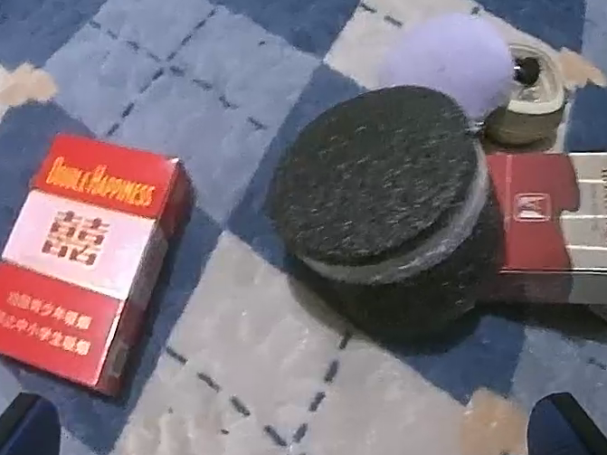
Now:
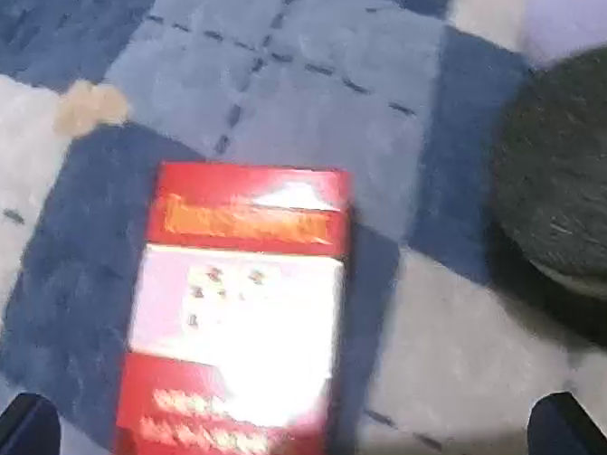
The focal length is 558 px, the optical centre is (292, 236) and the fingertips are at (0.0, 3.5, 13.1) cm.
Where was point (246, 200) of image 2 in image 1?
[106, 169]
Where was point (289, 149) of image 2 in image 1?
[160, 143]
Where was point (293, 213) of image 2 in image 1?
[134, 183]
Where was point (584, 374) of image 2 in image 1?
[353, 359]
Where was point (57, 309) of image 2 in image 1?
out of view
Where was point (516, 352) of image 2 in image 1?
[296, 328]
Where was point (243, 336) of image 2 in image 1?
[77, 264]
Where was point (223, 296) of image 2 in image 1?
[71, 233]
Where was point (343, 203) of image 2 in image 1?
[173, 183]
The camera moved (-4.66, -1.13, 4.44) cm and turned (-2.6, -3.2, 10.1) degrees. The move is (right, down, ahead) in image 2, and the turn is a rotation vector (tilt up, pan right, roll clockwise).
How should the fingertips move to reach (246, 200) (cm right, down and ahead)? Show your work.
In image 1: (106, 169)
Lens distortion: too large to triangulate
Estimated depth ≈ 14.4 cm
Right of the camera = (x - centre x) * depth / focal length = (246 - 292) * 14.4 / 558 = -1.2 cm
Down from the camera = (y - centre y) * depth / focal length = (200 - 236) * 14.4 / 558 = -0.9 cm
Offset = (right, down, depth) - fingertips = (-1.2, -0.9, 14.4) - (0.0, 3.5, 13.1) = (-1.2, -4.4, 1.3) cm
Is that point where the fingertips would close? no
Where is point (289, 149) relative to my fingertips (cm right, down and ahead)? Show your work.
In image 1: (160, 143)
Lens distortion: small
Corrected for the turn = (160, 143) rotated by (2.6, 3.2, -10.1) degrees = (175, 140)
Shift in x = 175 - 289 = -114 px
Pixels from centre = 175 - 292 = -117 px
Depth = (focal length * move right - pixels from centre * move ahead) / shift = (558 * (-4.66) - (-117) * 4.44) / (-114) = (-2600.28 - (-519.48)) / (-114) = -2080.8 / (-114) = 18.3 cm
Right of the camera = (x - centre x) * depth / focal length = (289 - 292) * 18.3 / 558 = -0.1 cm
Down from the camera = (y - centre y) * depth / focal length = (149 - 236) * 18.3 / 558 = -2.9 cm
Offset = (right, down, depth) - fingertips = (-0.1, -2.9, 18.3) - (0.0, 3.5, 13.1) = (-0.1, -6.4, 5.2) cm
Is that point where the fingertips would close? no
